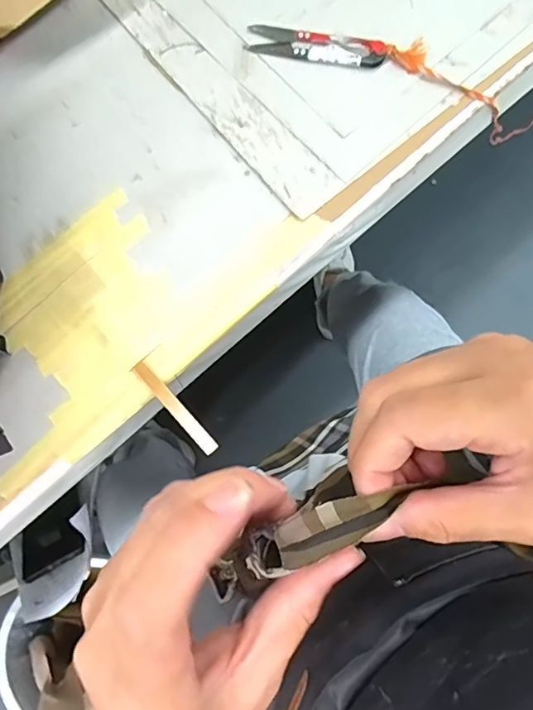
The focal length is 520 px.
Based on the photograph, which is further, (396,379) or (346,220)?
(346,220)

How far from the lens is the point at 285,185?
1.250 ft

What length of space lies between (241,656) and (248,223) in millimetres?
283

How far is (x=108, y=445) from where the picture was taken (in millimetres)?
377

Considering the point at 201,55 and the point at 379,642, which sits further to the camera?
the point at 201,55

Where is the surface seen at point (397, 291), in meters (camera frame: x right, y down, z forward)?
(0.168, -0.081, 0.670)

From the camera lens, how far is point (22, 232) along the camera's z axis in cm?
38.3

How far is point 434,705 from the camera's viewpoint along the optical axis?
0.835ft

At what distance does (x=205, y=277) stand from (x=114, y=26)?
22.0 cm

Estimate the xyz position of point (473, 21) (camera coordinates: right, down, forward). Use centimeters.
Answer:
(15.6, -25.2, 39.5)

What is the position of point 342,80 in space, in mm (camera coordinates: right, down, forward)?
(56, -204, 390)

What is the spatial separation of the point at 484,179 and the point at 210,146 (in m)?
1.063

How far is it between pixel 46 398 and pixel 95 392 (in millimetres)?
33

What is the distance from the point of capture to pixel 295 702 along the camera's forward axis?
39.4 centimetres

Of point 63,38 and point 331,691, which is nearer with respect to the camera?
point 331,691

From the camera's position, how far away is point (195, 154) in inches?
15.29

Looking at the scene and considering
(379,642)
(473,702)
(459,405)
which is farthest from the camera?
(379,642)

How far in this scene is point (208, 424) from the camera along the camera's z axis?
1.064 meters

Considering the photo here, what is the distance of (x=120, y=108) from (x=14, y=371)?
0.213 m

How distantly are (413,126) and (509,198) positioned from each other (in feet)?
3.267

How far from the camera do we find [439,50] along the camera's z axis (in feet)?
1.284

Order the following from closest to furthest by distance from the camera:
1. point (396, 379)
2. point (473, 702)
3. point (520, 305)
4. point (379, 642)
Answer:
1. point (396, 379)
2. point (473, 702)
3. point (379, 642)
4. point (520, 305)

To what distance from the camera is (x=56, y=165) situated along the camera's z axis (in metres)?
0.395
